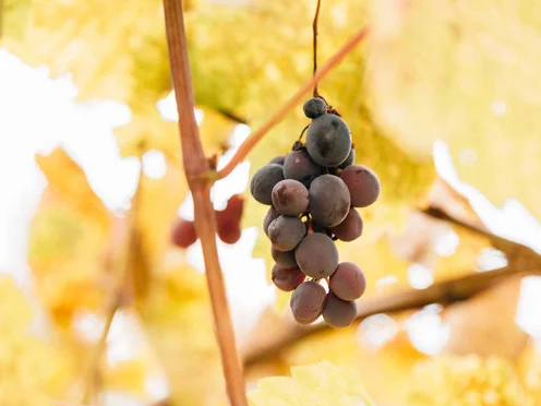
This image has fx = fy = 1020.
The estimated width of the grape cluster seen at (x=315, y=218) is 3.8 cm.
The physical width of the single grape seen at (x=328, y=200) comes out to 1.3 cm.
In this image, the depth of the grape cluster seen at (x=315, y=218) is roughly 34.5 cm.
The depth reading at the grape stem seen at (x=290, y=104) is 31.8 cm.
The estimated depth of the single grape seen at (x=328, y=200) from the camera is 33.6 cm.
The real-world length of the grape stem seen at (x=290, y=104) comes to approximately 6.6 cm.
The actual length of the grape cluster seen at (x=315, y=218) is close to 7.4 cm.
